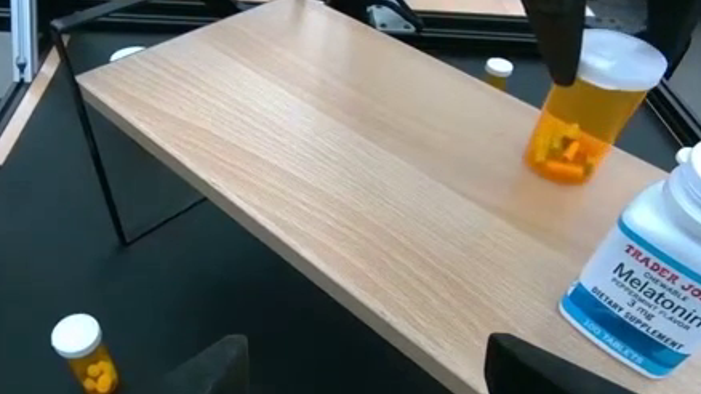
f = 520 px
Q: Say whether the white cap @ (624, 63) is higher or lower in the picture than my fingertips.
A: higher
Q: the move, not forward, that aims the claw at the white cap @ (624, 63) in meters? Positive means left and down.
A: [-0.130, -0.060]
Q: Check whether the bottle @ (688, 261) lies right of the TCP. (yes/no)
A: yes
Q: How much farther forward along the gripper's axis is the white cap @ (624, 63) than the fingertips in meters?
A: 0.156
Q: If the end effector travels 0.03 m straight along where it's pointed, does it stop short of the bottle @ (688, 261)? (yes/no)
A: yes
